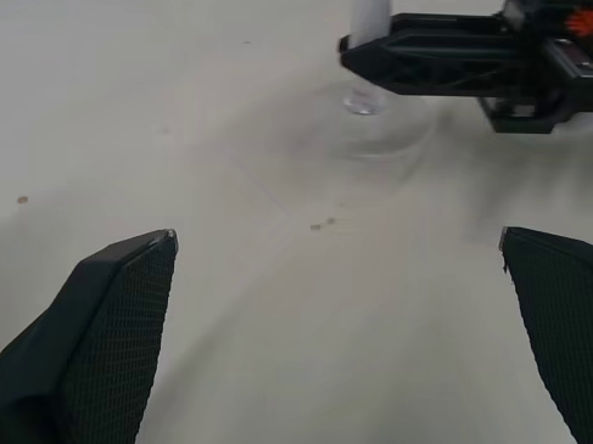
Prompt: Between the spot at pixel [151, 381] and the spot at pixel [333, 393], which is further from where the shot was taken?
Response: That's the spot at pixel [333, 393].

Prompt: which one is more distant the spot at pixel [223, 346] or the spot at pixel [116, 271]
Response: My answer is the spot at pixel [223, 346].

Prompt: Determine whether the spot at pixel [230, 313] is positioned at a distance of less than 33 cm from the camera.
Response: yep

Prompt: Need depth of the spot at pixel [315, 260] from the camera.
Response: Estimated at 21.0 cm.

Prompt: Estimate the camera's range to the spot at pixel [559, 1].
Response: About 18.9 cm from the camera.

